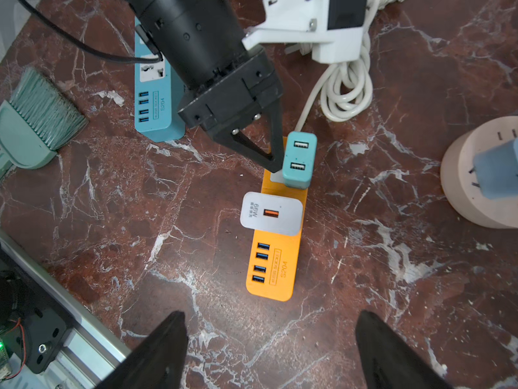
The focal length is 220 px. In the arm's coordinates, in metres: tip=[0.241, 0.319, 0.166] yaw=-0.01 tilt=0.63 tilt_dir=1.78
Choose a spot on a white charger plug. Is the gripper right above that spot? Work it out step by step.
White charger plug: at (270, 214)
Spot straight below the gripper: (292, 269)
Error right in the picture: about -0.014 m
Error up in the picture: about 0.049 m
Picture right, in the arm's axes = (cos(yaw), sin(yaw)) = (cos(-0.01), sin(-0.01)) = (1.000, -0.010)
Picture up, in the arm's axes = (-sin(yaw), cos(yaw)) = (0.010, 1.000)
Move = error right * picture right + error up * picture up = -0.014 * (1.000, -0.010) + 0.049 * (0.010, 1.000) = (-0.014, 0.049) m
Target = tip + move = (0.241, 0.319) + (-0.014, 0.049) = (0.227, 0.368) m
Distance to move = sqrt((-0.014)^2 + 0.049^2) = 0.051 m
Lined up (within 0.02 m)? 0.051 >= 0.02, so no
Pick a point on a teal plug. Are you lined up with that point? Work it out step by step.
Teal plug: at (301, 147)
Spot straight below the gripper: (292, 269)
Error right in the picture: about 0.012 m
Error up in the picture: about 0.102 m
Picture right, in the arm's axes = (cos(yaw), sin(yaw)) = (cos(-0.01), sin(-0.01)) = (1.000, -0.010)
Picture up, in the arm's axes = (-sin(yaw), cos(yaw)) = (0.010, 1.000)
Move = error right * picture right + error up * picture up = 0.012 * (1.000, -0.010) + 0.102 * (0.010, 1.000) = (0.013, 0.102) m
Target = tip + move = (0.241, 0.319) + (0.013, 0.102) = (0.254, 0.421) m
Distance to move = sqrt(0.013^2 + 0.102^2) = 0.103 m
Lined up (within 0.02 m)? 0.103 >= 0.02, so no
